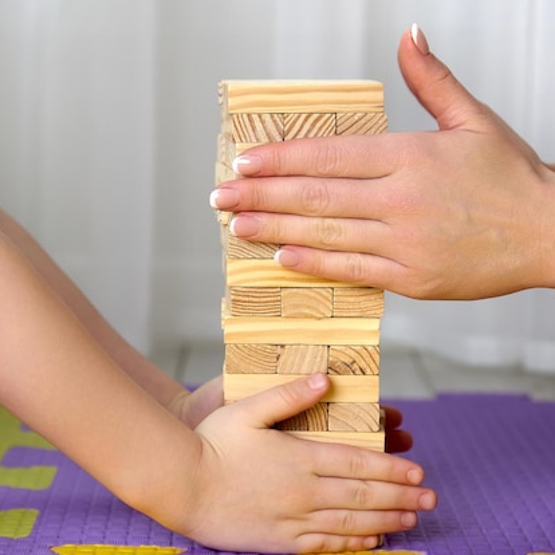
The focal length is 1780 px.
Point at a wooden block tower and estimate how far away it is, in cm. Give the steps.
Pixel: (286, 298)
Edge pixels: (280, 81), (318, 440)
Size in pixels = √((318 - 280)² + (440 - 81)²) = 361 px
Physical size ≈ 17.3 cm
Distance = focal length × physical size / size in pixels = 1780 × 17.3 / 361 = 85.3 cm
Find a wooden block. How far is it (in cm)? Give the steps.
Pixel: (302, 97)
Edge pixels: (219, 95), (384, 97)
Size in pixels = √((384 - 219)² + (97 - 95)²) = 165 px
Physical size ≈ 7.7 cm
Distance = focal length × physical size / size in pixels = 1780 × 7.7 / 165 = 83.1 cm
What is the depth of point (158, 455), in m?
0.824
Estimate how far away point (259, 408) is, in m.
0.844
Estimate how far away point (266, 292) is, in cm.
84.8
